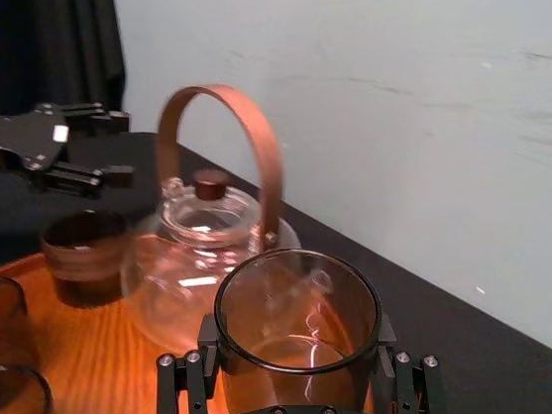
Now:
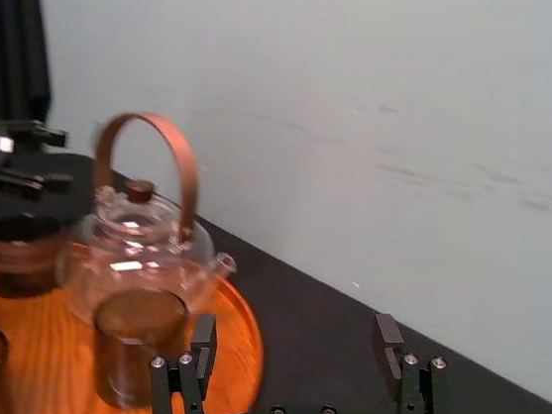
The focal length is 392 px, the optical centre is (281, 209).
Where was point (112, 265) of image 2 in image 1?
[180, 280]
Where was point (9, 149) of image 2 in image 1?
[64, 138]
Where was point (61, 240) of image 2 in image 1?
[126, 242]
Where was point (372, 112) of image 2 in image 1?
[513, 63]
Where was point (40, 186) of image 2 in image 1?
[97, 182]
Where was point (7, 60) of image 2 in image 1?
[83, 41]
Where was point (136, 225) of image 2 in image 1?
[207, 228]
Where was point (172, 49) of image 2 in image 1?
[244, 7]
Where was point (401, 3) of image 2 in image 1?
out of view
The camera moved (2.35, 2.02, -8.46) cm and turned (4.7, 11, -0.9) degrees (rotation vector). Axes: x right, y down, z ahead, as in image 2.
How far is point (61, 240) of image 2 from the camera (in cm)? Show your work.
Match in image 1: (126, 242)
Lens distortion: small
Without the rotation = (126, 242) rotated by (-4.7, -11, 0.9) degrees = (27, 277)
Parallax in y = 277 - 240 = 37 px
Pixels from centre = 277 - 209 = 68 px
Depth = (focal length · move down - pixels from centre · move ahead) / parallax = (392 · 2.02 - 68 · (-8.46)) / 37 = (791.84 - (-575.28)) / 37 = 1367.12 / 37 = 36.9 cm
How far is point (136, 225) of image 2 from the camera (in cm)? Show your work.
Match in image 1: (207, 228)
Lens distortion: small
Without the rotation = (207, 228) rotated by (-4.7, -11, 0.9) degrees = (124, 261)
Parallax in y = 261 - 225 = 36 px
Pixels from centre = 261 - 209 = 52 px
Depth = (focal length · move down - pixels from centre · move ahead) / parallax = (392 · 2.02 - 52 · (-8.46)) / 36 = (791.84 - (-439.92)) / 36 = 1231.76 / 36 = 34.2 cm
